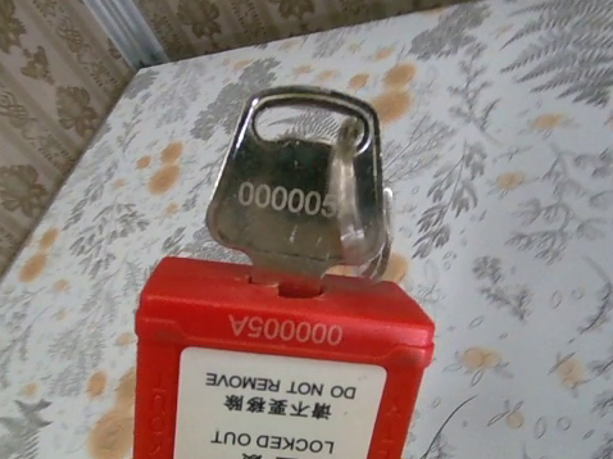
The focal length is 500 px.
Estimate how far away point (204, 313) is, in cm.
6.2
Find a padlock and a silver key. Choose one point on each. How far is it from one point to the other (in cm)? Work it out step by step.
Padlock: at (277, 394), depth ≈ 6.6 cm
Silver key: at (273, 208), depth ≈ 6.7 cm
Gap in the image plane ≈ 2.5 cm
Depth gap = 6.7 - 6.6 = 0.1 cm
Straight-line distance = √(gap in the image plane² + depth gap²) = √(2.5² + 0.1²) = 2.5 cm
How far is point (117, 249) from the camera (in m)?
0.513
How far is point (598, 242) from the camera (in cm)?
30.0
